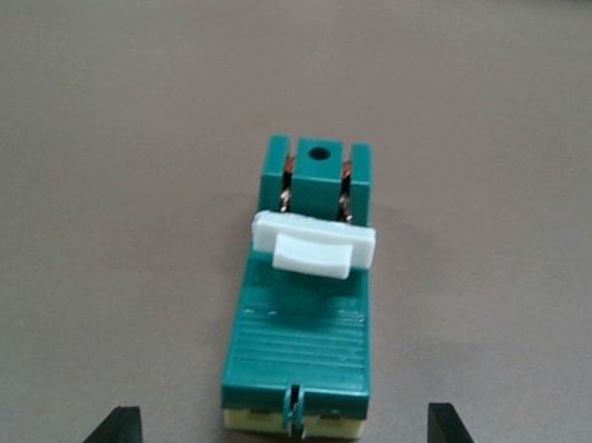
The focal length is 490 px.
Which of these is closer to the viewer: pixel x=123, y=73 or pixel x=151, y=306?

Pixel x=151, y=306

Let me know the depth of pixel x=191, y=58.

0.338 metres

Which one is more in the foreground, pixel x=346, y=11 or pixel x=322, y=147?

Pixel x=322, y=147

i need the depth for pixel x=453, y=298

0.194 metres

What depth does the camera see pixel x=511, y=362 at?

0.173 metres

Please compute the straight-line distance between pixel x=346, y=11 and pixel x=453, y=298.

0.309 metres

